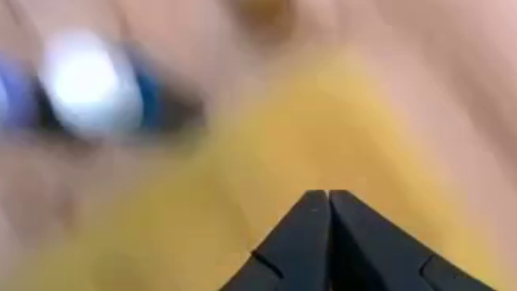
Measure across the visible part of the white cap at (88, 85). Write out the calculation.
True span ≈ 3.0 cm
Edges: (49, 98), (131, 71)
Span in pixels = √((131 - 49)² + (98 - 71)²) = 86 px
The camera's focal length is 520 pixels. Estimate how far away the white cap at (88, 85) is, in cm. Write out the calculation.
Distance from the camera = focal length × true span / span in pixels = 520 × 3.0 / 86 = 18.1 cm
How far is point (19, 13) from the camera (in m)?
0.300
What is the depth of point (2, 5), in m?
0.302
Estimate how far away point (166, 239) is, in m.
0.273
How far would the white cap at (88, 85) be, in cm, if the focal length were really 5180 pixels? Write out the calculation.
Distance from the camera = focal length × true span / span in pixels = 5180 × 3.0 / 86 = 180.7 cm
